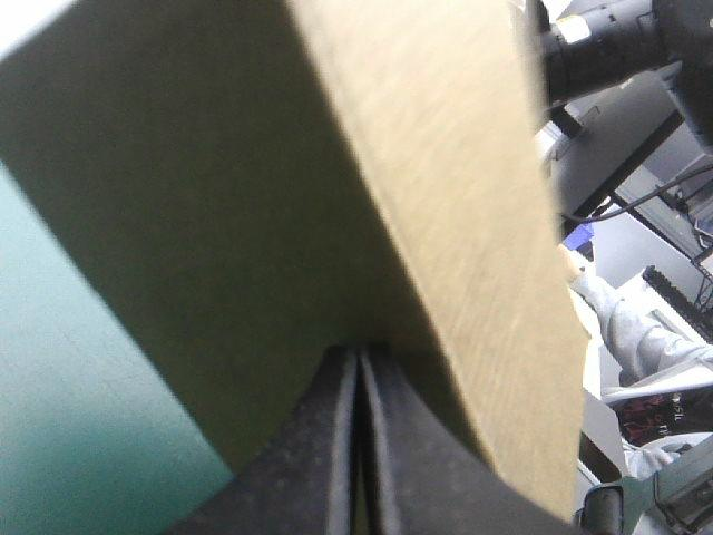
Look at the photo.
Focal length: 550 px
<question>I'd like the distance from the camera to point (x=30, y=327).</question>
<answer>0.392 m, roughly.</answer>
<question>I'd like the distance from the camera to point (x=299, y=451).</question>
<answer>0.077 m, roughly.</answer>
<question>I'd like the distance from the camera to point (x=207, y=251).</question>
<answer>0.124 m, roughly.</answer>
<question>I'd like the distance from the camera to point (x=455, y=426).</question>
<answer>0.128 m, roughly.</answer>
<question>I'd like the distance from the camera to point (x=369, y=132).</question>
<answer>0.104 m, roughly.</answer>
<question>I'd like the distance from the camera to point (x=265, y=192).</question>
<answer>0.110 m, roughly.</answer>
<question>How far would I have to move to get from point (x=100, y=29) to point (x=30, y=327) in a straight line?</question>
<answer>Around 0.353 m.</answer>
<question>How far into the scene is point (x=100, y=29), counting from the camera?</question>
<answer>The camera is 0.105 m from point (x=100, y=29).</answer>
